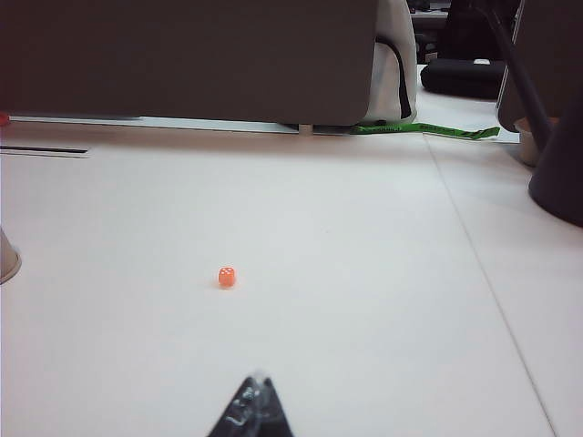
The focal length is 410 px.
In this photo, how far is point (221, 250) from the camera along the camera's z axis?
40.1cm

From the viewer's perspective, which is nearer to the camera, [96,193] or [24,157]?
[96,193]

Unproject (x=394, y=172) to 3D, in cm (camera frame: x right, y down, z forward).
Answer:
(13.5, -6.1, 56.8)

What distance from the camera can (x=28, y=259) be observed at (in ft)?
1.264

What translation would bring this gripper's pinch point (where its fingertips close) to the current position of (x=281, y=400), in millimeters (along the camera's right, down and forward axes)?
(0, 77, 163)

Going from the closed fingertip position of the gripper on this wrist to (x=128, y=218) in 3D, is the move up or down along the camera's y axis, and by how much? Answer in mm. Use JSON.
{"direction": "up", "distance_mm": 36}

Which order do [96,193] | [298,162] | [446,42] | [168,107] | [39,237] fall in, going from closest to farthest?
[39,237], [96,193], [298,162], [168,107], [446,42]

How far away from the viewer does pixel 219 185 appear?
1.734 feet

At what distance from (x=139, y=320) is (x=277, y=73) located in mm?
452

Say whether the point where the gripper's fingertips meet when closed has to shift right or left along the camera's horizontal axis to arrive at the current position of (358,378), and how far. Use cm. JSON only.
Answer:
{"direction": "right", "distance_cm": 4.9}

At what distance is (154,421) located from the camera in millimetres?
245

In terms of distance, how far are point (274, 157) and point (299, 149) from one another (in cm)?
4.8

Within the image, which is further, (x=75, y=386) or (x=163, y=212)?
(x=163, y=212)

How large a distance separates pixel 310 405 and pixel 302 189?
0.997ft

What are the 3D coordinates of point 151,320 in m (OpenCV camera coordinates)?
(-0.111, 0.079, 0.318)

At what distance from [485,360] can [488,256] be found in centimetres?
13.6

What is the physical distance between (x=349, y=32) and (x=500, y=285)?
419 millimetres

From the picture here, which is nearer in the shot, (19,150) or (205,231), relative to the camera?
(205,231)

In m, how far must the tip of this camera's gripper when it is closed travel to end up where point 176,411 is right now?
0.187

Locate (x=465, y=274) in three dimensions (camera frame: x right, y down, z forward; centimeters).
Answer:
(15.0, 5.1, 37.1)

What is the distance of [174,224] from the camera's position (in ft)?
1.455

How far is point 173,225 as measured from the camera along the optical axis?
44.2 centimetres

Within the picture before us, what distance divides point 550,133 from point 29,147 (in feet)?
2.420

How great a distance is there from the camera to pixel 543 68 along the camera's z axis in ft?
1.980

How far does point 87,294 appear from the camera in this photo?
1.130ft

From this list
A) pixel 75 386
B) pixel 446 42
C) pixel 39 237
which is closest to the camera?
pixel 75 386

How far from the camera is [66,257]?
0.390 metres
